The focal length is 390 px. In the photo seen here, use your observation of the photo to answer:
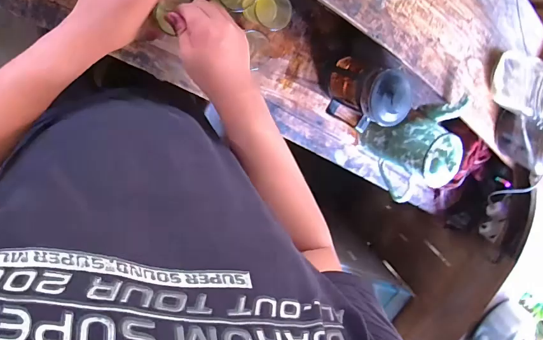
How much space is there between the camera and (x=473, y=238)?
1141mm

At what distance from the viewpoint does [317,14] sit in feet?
2.187

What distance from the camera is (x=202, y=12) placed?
0.449 m

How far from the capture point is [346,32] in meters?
0.714

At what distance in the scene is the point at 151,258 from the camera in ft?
0.830

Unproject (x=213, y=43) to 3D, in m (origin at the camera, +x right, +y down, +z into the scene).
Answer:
(-0.065, -0.150, 0.446)

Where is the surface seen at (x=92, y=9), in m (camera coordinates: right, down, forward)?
(-0.204, -0.190, 0.400)

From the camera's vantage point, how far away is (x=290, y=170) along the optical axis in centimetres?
51.1

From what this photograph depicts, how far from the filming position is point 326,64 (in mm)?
718

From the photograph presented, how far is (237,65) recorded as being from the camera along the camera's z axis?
47.5 cm

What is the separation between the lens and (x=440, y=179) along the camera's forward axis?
0.655 metres
